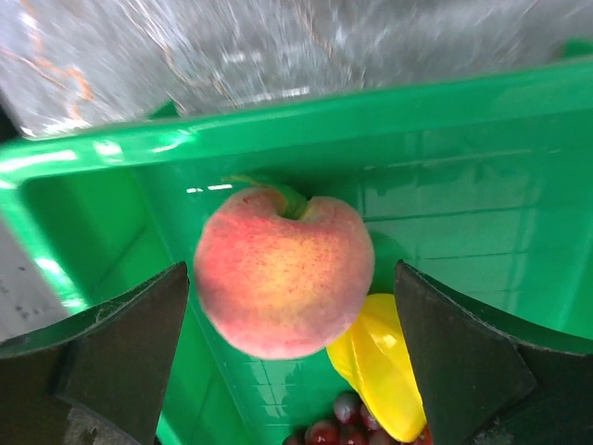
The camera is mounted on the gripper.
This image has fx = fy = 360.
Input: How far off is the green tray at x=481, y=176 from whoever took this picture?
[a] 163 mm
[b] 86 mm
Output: a
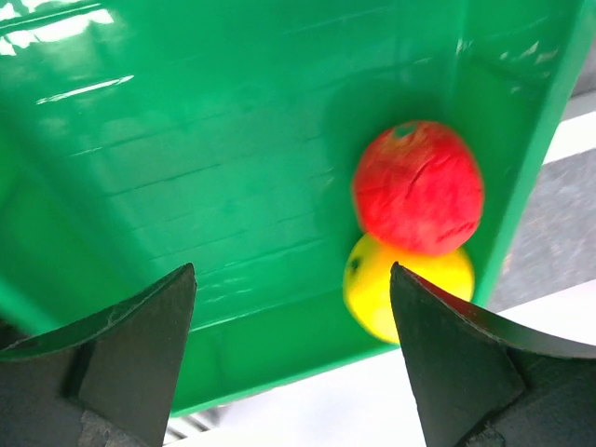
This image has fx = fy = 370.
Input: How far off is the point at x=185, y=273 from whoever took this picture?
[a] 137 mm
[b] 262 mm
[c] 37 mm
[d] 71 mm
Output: a
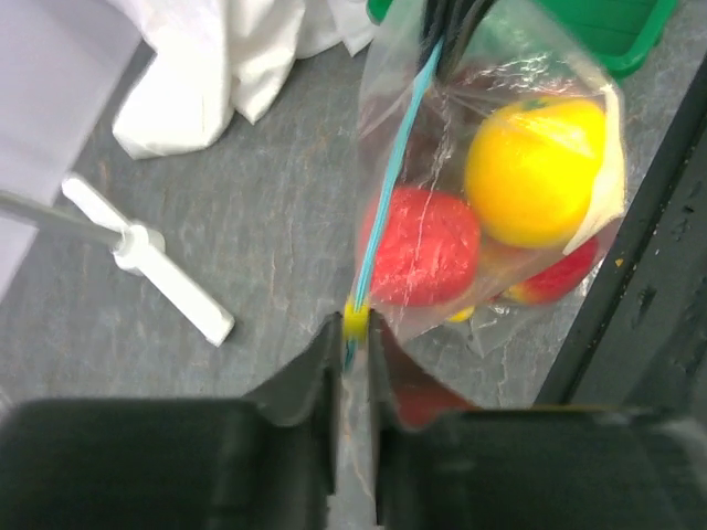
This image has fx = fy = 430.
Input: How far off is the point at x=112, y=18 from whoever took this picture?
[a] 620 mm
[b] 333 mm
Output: a
